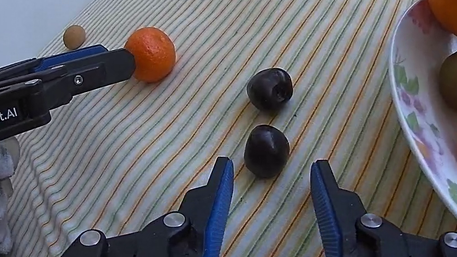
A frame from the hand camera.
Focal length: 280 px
**is the small dark fruit @ <268, 146> over 0.05m wide**
No.

